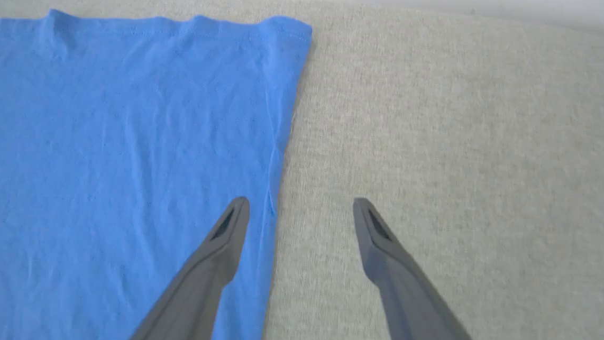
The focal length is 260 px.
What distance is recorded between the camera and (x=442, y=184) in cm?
16.2

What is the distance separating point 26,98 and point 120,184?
0.448 feet

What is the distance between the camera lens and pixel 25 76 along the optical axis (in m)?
0.23

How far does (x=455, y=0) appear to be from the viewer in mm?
260

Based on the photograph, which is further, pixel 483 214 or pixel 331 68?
pixel 331 68

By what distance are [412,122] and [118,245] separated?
223mm

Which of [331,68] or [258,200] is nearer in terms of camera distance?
[258,200]

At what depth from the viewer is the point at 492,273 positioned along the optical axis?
0.479 ft

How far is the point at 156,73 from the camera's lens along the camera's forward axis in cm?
22.1

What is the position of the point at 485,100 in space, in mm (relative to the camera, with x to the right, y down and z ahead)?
(124, -47, 175)

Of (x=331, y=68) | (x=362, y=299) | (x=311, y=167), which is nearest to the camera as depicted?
(x=362, y=299)

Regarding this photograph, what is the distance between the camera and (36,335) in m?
0.17

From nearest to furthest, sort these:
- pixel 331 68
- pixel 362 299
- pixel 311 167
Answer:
pixel 362 299, pixel 311 167, pixel 331 68

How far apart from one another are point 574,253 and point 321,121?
177 millimetres

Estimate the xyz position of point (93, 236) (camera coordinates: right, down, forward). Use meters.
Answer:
(-0.153, 0.048, 0.182)

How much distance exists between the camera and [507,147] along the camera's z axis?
0.16m

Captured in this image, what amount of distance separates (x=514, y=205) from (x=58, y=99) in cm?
35.9

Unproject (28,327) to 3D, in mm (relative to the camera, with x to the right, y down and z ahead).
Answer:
(-203, 116, 171)

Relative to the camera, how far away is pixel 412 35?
0.671ft

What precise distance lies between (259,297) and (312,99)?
13.9cm

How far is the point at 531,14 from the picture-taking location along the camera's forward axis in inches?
9.97

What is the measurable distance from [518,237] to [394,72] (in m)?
0.14

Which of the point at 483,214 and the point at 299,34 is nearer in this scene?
the point at 483,214
